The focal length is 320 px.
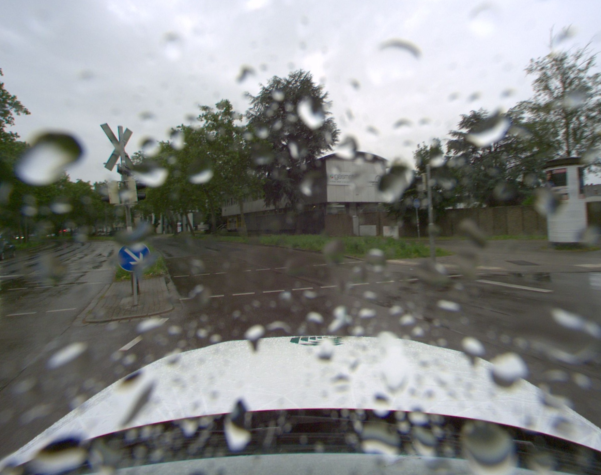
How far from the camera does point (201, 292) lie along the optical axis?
22.8 ft

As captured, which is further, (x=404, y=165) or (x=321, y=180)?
(x=321, y=180)

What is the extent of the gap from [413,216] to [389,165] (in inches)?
636

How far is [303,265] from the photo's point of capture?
11715mm

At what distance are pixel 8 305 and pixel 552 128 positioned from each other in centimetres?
2448

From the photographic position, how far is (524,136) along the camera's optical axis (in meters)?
19.5

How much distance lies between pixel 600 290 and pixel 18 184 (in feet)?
142

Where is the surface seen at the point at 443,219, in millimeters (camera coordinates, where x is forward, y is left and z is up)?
(27060, -12470, 1577)

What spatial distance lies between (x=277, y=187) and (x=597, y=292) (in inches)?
1111

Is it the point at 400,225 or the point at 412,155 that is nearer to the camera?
the point at 412,155

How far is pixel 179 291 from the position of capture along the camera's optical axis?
22.1ft

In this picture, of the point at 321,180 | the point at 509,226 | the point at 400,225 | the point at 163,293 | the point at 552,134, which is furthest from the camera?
the point at 321,180

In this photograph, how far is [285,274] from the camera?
32.5 feet

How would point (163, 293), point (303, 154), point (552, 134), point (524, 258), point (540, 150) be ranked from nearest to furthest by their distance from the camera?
point (163, 293) < point (524, 258) < point (552, 134) < point (540, 150) < point (303, 154)

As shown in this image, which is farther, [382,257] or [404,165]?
[404,165]

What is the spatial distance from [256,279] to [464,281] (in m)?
5.57

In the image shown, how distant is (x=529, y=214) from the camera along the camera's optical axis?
77.9 ft

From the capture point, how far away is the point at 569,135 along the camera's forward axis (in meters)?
19.7

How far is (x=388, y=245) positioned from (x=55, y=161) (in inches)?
2607

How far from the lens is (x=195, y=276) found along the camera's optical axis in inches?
271

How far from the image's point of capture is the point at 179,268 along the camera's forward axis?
6797 mm

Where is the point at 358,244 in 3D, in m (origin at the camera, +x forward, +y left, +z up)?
(13.80, -2.54, -0.28)

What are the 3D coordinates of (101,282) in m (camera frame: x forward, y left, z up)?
(6.33, 3.83, -0.84)
